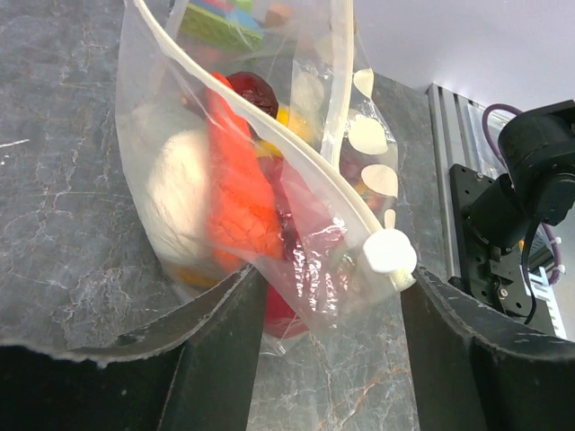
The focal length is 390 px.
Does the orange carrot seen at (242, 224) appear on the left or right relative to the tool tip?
left
